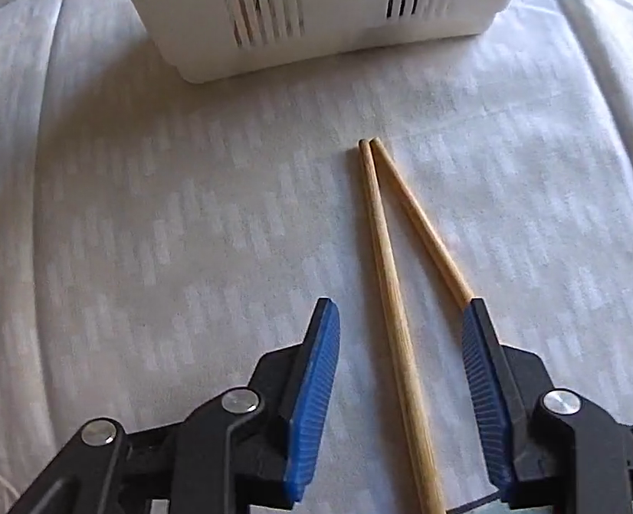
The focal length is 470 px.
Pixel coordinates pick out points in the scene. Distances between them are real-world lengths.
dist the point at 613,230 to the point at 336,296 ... 4.1 in
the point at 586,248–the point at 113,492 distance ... 6.3 in
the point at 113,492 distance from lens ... 2.6 in
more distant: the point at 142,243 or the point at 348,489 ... the point at 142,243
